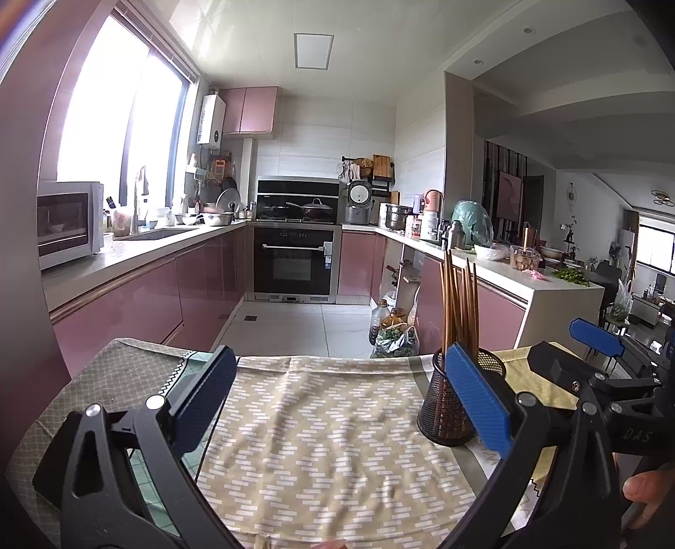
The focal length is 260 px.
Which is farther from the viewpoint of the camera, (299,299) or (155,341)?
(299,299)

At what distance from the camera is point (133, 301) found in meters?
0.64

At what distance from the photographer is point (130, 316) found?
0.62 meters

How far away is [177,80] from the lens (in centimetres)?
151.4

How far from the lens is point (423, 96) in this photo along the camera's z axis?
1.96m

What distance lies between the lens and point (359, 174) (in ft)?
9.11

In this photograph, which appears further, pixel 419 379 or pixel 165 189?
pixel 165 189

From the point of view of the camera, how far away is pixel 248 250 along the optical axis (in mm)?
2367

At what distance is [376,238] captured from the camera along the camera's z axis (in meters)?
2.49

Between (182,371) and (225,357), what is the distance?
312mm

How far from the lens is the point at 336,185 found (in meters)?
2.75

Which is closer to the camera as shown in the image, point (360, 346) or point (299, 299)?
point (360, 346)

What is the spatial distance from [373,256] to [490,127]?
233.4 centimetres

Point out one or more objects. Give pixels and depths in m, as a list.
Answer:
- beige patterned cloth (321, 427): 0.269 m
- oven (295, 264): 2.469 m

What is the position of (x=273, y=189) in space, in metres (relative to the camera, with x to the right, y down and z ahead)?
(-0.731, -0.902, 2.661)

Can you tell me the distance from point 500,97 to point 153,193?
347.9 cm

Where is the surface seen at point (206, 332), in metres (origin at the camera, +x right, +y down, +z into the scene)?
(-0.800, 0.362, 1.383)

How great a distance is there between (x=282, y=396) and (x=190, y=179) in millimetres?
2384
